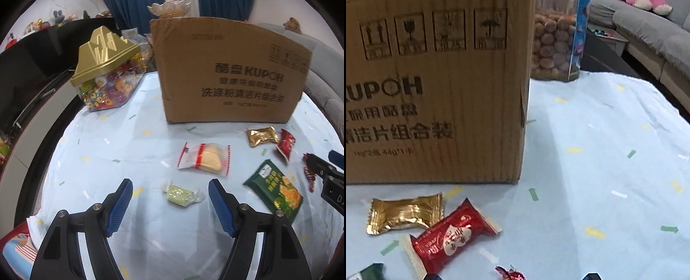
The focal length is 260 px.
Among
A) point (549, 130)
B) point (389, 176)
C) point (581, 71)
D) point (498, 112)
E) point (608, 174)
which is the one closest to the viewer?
point (498, 112)

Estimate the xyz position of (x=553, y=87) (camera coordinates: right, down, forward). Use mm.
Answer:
(48, -74, 359)

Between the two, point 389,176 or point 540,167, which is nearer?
point 389,176

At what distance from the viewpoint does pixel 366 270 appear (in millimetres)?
130

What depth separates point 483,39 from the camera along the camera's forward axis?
13.7 centimetres

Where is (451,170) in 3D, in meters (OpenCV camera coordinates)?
(-0.050, 0.022, 0.194)

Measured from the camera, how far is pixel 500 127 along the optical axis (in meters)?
0.173

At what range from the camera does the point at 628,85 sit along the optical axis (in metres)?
0.386

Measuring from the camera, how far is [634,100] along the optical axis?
0.351 m

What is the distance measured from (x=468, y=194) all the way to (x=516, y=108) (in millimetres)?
79

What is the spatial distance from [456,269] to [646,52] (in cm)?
151.0

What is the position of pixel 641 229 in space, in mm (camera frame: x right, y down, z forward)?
(95, 64, 177)

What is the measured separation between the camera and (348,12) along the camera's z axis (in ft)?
0.378

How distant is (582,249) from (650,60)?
55.61 inches

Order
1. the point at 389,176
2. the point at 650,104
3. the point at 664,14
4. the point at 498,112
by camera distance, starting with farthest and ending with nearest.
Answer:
the point at 664,14, the point at 650,104, the point at 389,176, the point at 498,112

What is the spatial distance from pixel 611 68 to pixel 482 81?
0.396 meters

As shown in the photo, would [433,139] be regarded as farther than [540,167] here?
No

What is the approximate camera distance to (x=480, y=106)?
6.39 inches

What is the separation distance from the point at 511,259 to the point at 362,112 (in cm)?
14.1

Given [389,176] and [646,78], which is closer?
[389,176]

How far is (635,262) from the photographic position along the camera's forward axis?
0.155m

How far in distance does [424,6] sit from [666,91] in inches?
53.95

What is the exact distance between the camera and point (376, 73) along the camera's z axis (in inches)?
5.57
